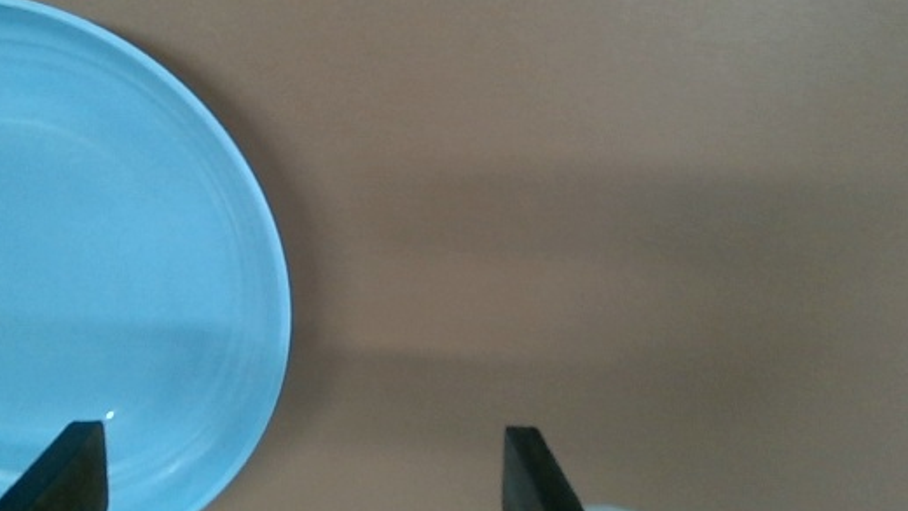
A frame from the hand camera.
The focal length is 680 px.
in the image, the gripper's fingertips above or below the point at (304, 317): below
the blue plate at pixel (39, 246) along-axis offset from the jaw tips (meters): 0.08
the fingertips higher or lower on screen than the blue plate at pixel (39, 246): lower
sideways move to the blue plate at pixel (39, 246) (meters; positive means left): 0.10
